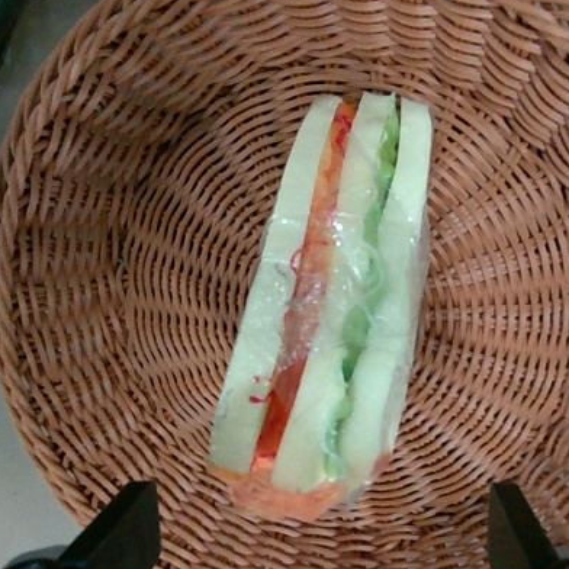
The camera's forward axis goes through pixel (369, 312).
- the fingertips are the origin. camera axes are x right, y down, z forward. where is the sandwich, in centimeters?
= [0.1, -5.0, 0.5]
